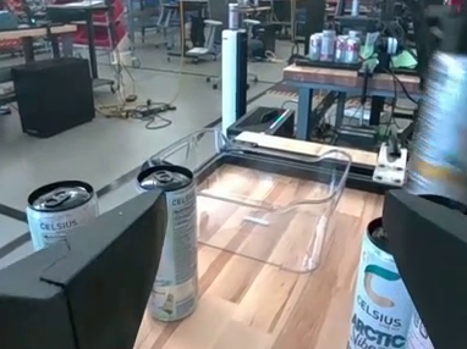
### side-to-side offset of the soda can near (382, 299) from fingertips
right: 88 millimetres

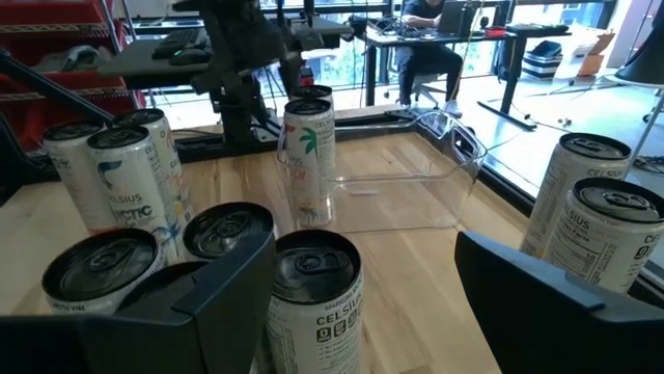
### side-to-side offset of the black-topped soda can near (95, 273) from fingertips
left: 140 millimetres

